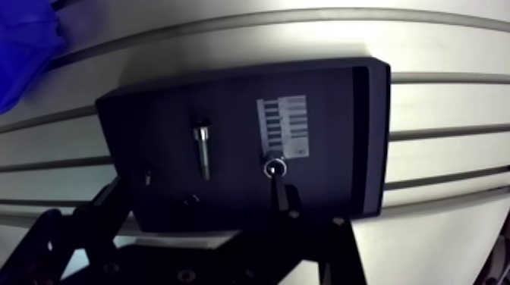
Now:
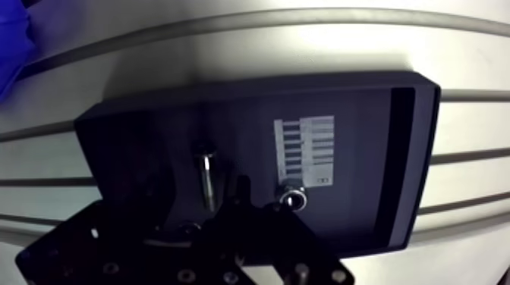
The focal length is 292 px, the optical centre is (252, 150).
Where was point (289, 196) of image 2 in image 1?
[272, 165]
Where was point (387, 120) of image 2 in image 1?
[351, 98]
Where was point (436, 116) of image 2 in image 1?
[389, 91]
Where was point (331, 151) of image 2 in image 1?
[305, 126]
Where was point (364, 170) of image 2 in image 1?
[336, 143]
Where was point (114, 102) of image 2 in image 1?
[128, 87]
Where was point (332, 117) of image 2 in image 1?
[304, 96]
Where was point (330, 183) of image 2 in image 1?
[307, 154]
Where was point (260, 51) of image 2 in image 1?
[245, 45]
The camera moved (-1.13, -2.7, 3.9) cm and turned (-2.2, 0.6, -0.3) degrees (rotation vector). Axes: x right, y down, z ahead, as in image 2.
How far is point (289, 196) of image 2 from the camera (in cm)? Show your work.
Match in image 1: (272, 165)
Lens distortion: small
Corrected for the turn = (272, 165) rotated by (2.2, -0.6, 0.3) degrees = (269, 154)
Disparity in y = 154 - 196 = -42 px
Pixels from centre = 154 - 150 = 4 px
Depth = (focal length × move down - pixels from centre × move ahead) / disparity = (292 × (-2.7) - 4 × 3.9) / (-42) = (-788.4 - 15.6) / (-42) = -804 / (-42) = 19.1 cm
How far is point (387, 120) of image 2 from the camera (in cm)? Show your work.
Match in image 1: (351, 98)
Lens distortion: too large to triangulate
Depth by eye ≈ 16.4 cm
